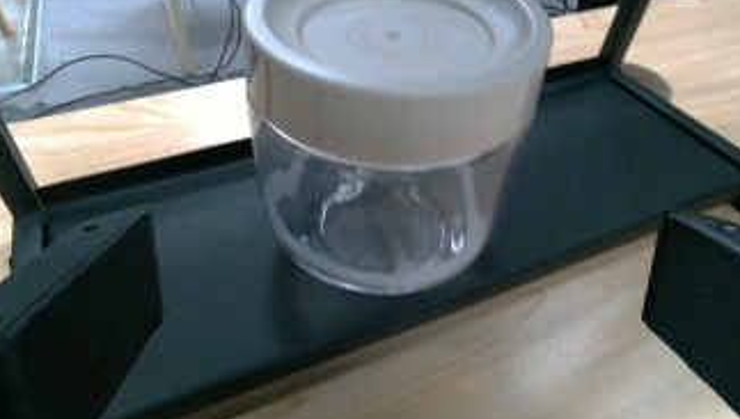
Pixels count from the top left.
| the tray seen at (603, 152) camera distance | 244mm |
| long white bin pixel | not in frame |
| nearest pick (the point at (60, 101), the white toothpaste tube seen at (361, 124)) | white toothpaste tube not visible |
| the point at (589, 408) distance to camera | 169mm |
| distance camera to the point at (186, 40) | 1451mm |
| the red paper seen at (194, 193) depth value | red paper not visible |
